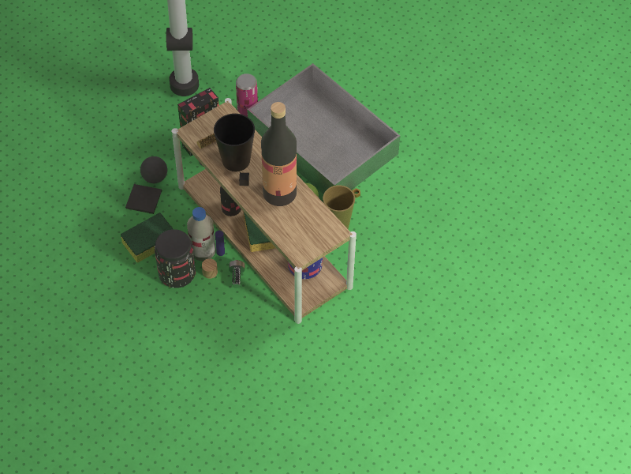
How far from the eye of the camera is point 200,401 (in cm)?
300.9

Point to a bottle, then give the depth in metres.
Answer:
(201, 235), 3.123 metres

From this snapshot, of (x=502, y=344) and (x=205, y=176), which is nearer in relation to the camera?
(x=502, y=344)

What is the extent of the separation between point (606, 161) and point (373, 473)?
1037 mm

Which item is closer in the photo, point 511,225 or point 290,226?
point 290,226

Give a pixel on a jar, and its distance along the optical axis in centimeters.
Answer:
(174, 258), 306.7 centimeters

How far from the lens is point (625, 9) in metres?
3.679

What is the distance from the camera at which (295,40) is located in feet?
11.821

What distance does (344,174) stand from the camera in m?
3.356

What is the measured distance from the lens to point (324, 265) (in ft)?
10.472

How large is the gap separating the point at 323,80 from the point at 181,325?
769mm

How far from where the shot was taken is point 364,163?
3292 millimetres

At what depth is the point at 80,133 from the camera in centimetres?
342.2

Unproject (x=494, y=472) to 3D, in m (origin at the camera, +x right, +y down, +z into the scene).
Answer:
(0.387, 0.506, 2.923)

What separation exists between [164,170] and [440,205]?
2.228 feet

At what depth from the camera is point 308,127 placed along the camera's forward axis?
11.276ft

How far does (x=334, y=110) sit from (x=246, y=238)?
45.8 cm

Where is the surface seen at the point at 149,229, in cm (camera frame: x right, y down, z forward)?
(-39.4, -1.8, 321.9)
